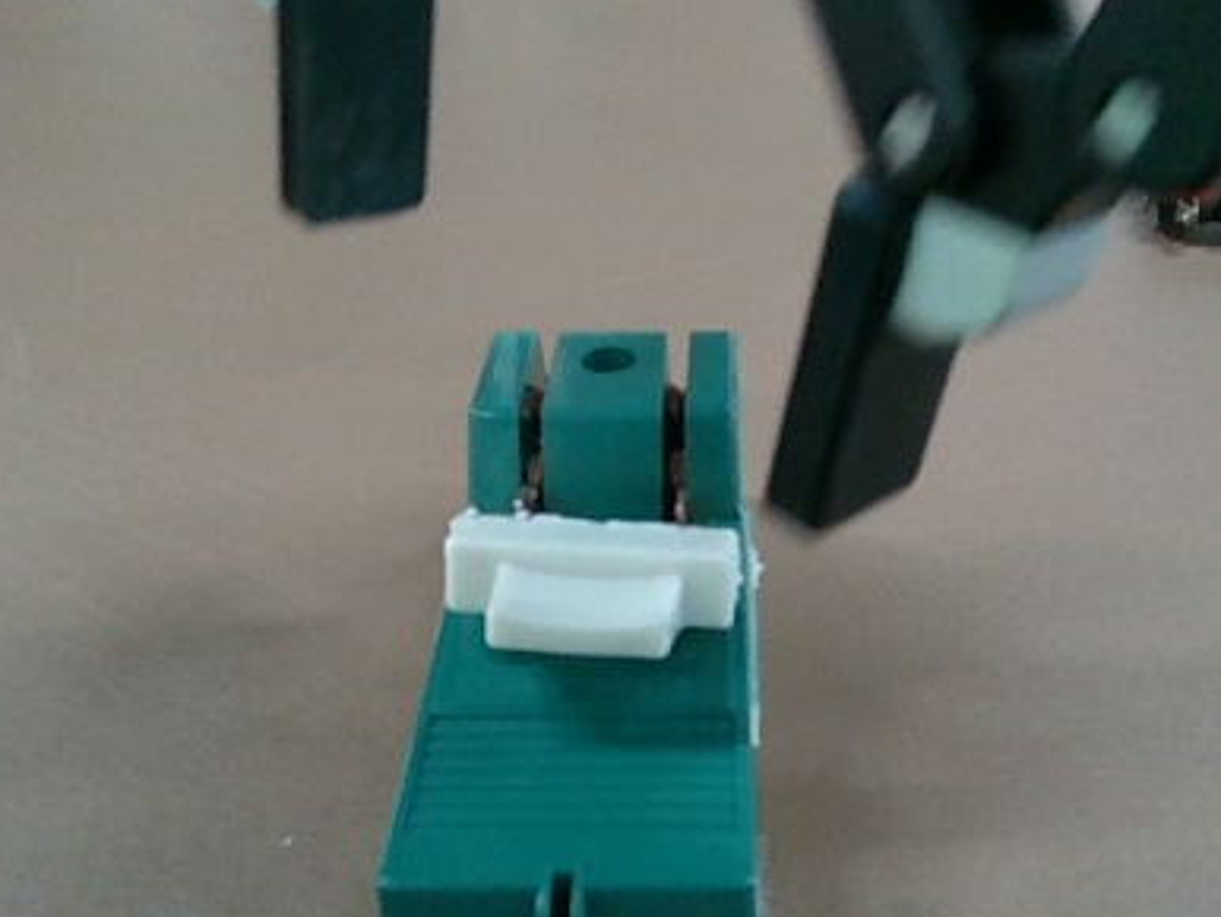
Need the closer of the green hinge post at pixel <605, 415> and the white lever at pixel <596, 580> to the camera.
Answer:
white lever
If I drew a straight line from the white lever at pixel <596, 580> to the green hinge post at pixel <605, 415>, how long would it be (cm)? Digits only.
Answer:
4
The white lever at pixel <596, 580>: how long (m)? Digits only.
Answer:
0.04
